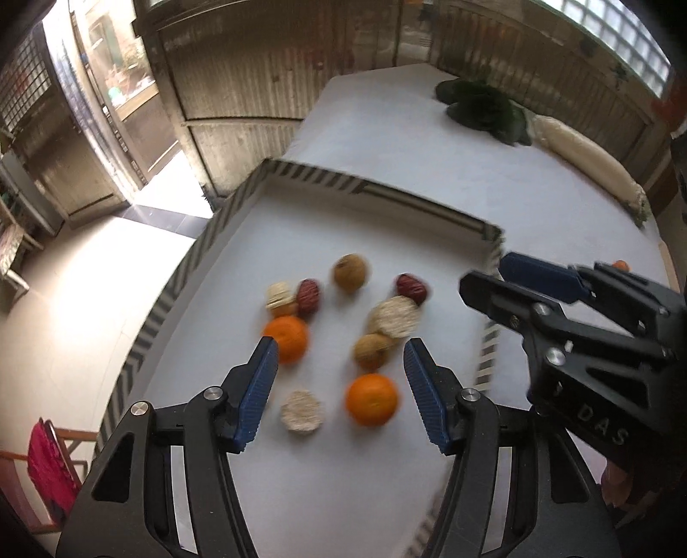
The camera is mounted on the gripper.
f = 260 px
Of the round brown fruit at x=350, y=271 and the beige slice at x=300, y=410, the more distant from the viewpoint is the round brown fruit.
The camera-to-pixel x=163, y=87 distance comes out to 58.9 cm.
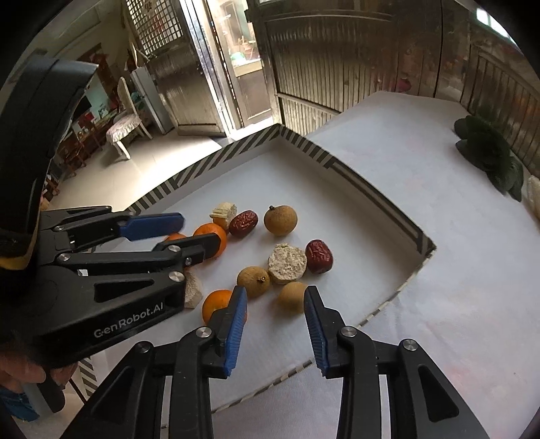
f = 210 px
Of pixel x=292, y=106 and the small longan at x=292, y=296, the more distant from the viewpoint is pixel x=292, y=106.
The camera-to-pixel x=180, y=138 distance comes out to 195.9 cm.
